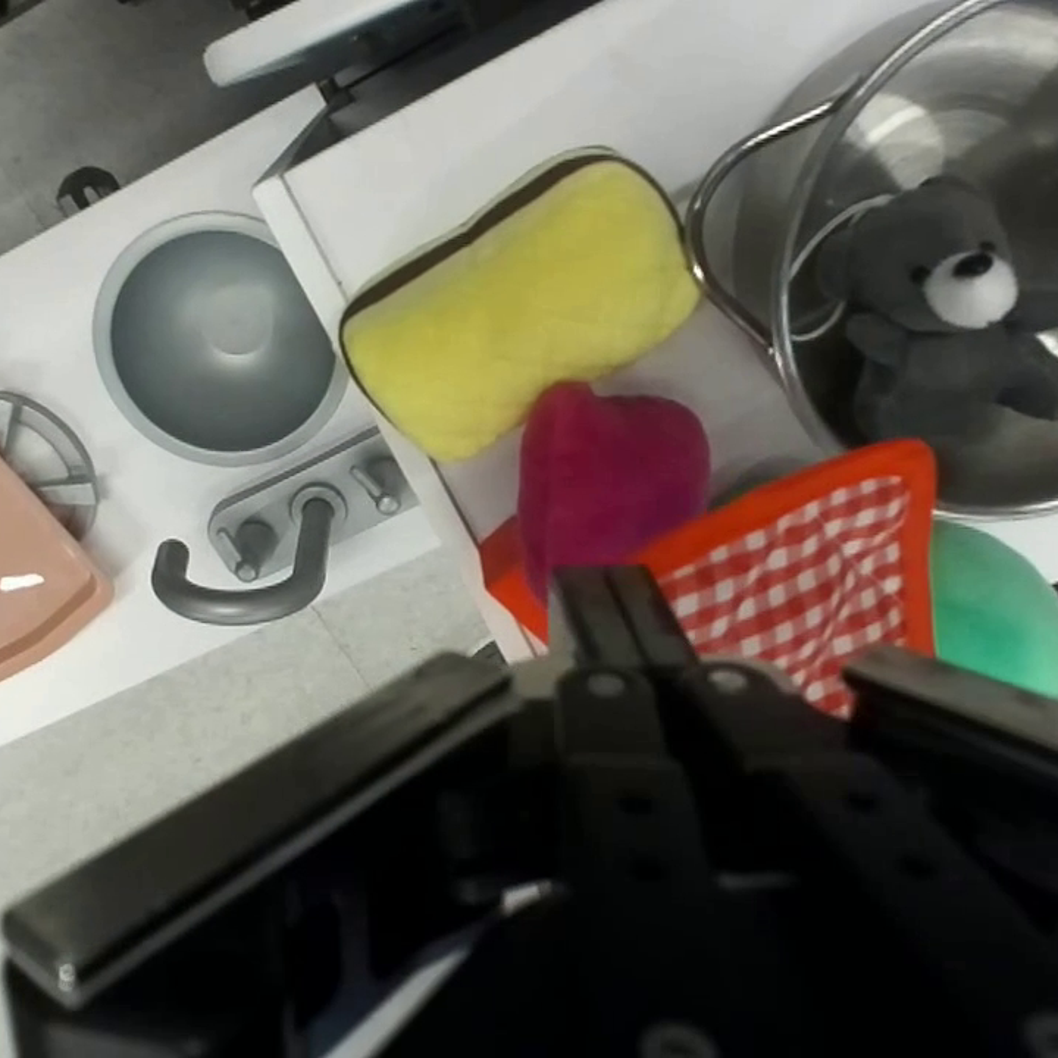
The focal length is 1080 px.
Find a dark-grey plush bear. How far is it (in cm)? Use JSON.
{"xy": [952, 318], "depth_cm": 25.7}
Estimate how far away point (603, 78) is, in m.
0.272
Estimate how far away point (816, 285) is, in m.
0.282
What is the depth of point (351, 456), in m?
0.731
